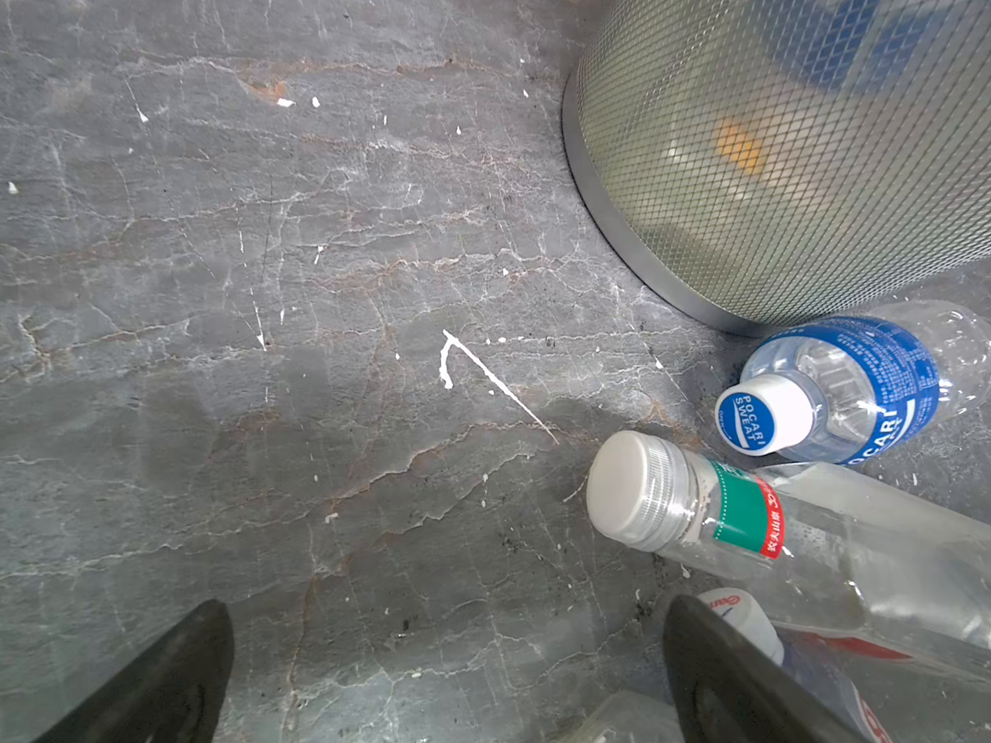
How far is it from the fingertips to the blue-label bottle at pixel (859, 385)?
20.1 centimetres

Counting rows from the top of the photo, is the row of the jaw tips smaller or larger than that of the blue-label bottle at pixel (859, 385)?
larger

